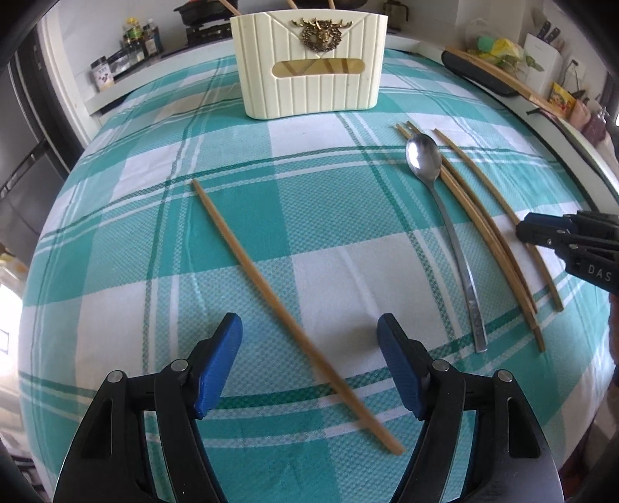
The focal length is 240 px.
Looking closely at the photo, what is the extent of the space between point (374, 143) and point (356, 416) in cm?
21.7

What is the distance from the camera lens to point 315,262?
0.140 metres

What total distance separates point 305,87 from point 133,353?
0.273 meters

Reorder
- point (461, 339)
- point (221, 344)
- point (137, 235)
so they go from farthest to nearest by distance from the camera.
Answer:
point (137, 235) → point (461, 339) → point (221, 344)

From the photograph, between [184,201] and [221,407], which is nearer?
[221,407]

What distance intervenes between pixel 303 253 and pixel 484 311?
12.3 centimetres

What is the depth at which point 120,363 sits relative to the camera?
104 millimetres

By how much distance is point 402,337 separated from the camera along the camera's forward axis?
0.091 m

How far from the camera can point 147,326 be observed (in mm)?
118

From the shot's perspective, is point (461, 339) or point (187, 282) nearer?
point (461, 339)

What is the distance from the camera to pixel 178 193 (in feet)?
0.572

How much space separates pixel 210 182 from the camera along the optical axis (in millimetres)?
179

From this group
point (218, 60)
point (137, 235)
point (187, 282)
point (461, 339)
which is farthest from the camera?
point (218, 60)

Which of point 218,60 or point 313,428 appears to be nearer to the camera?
point 313,428

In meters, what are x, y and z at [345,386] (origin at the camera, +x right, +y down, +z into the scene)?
(0.019, 0.064, 0.104)

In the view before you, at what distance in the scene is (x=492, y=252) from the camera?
0.138 m

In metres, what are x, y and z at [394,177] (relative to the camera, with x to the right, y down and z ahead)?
(0.071, -0.064, 0.178)

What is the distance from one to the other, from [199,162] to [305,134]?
0.104m

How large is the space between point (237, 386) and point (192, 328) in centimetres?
4.2

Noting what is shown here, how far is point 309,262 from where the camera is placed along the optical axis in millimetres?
140

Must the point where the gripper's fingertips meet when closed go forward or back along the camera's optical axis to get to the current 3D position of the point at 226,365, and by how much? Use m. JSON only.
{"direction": "back", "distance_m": 0.040}

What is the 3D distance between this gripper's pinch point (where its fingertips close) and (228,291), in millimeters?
48

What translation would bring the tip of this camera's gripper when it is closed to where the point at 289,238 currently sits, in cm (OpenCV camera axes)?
(-1.1, -4.6, 1.8)

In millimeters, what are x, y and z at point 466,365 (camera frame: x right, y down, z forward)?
(90, 62, 103)

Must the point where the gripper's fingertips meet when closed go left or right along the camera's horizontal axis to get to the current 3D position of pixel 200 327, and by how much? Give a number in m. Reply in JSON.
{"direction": "left", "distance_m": 0.059}

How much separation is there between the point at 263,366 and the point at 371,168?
0.542 feet

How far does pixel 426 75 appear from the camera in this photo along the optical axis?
1.184 ft
